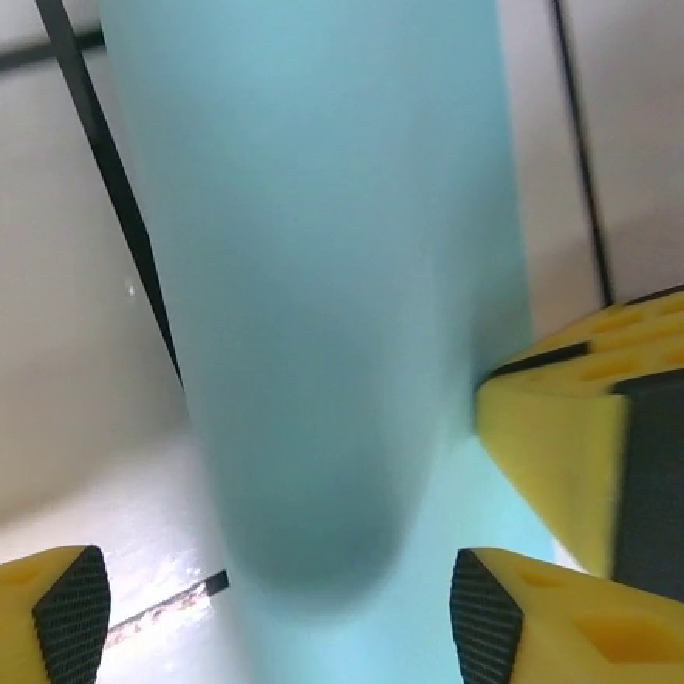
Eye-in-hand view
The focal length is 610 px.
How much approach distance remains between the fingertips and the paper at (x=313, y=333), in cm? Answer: 3.8
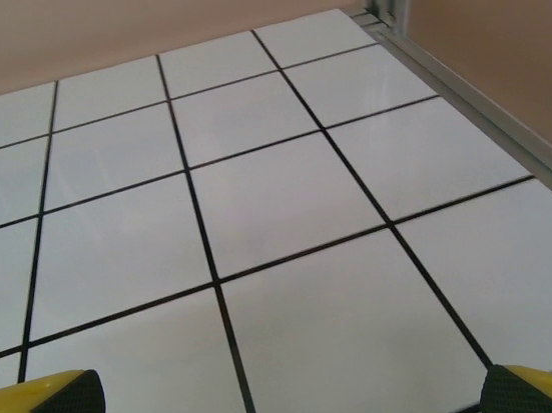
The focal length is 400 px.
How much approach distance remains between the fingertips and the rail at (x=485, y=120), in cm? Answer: 21.5
